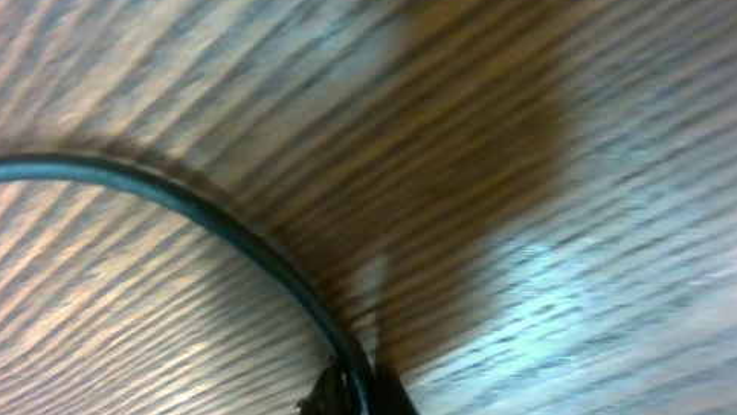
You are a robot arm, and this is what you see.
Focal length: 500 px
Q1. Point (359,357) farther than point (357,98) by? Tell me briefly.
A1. 2.1 cm farther.

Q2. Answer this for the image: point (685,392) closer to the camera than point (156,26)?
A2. no

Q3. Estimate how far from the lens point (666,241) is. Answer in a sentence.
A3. It's roughly 7.3 cm from the lens.

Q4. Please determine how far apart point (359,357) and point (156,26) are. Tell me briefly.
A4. Best guess: 6.3 cm.

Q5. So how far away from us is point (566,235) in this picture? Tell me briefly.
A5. Approximately 7.5 cm.

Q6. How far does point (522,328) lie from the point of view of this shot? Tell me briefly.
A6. 8.4 cm from the camera.

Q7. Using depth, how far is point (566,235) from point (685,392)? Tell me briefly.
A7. roughly 4.1 cm

